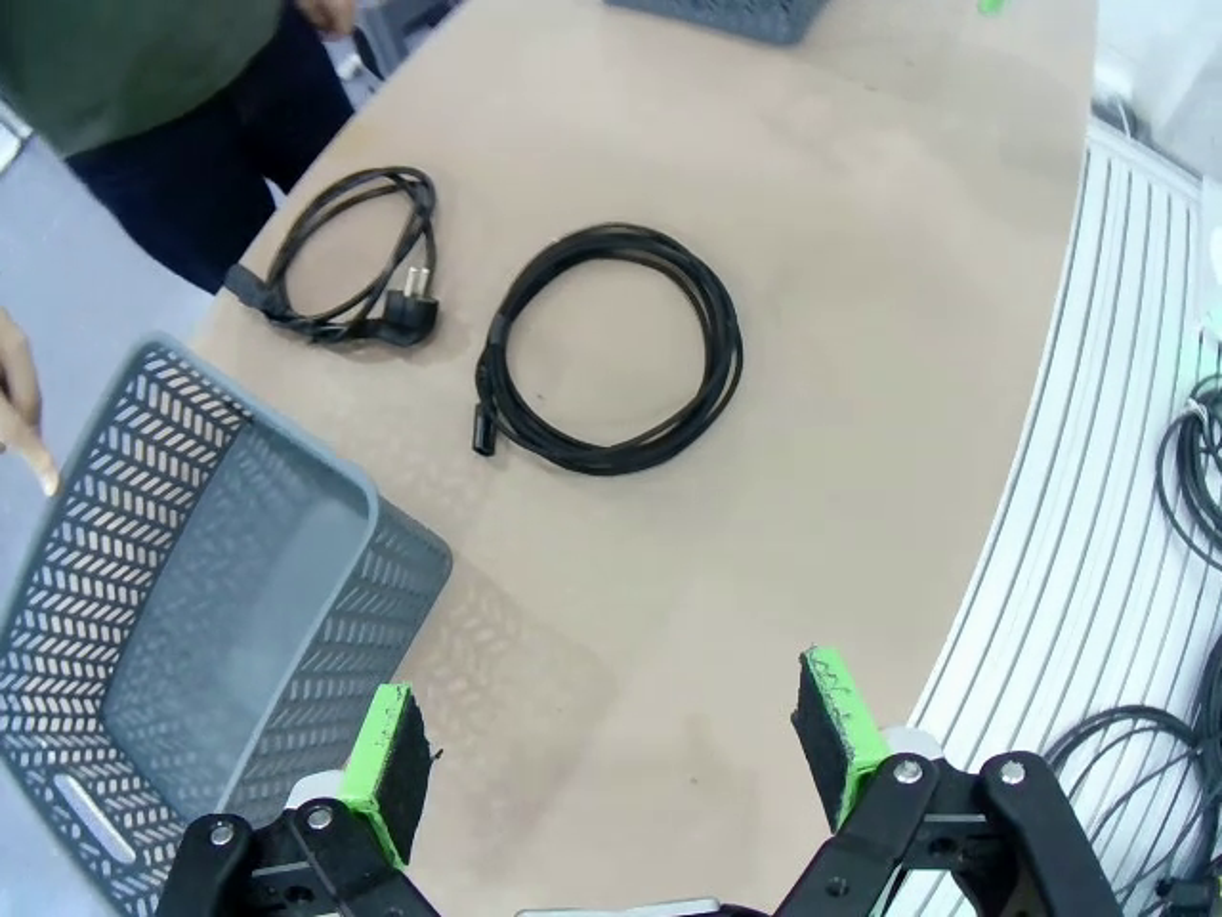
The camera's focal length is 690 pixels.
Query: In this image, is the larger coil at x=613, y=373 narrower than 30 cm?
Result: Yes.
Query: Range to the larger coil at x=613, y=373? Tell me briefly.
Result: Maybe 43.1 cm.
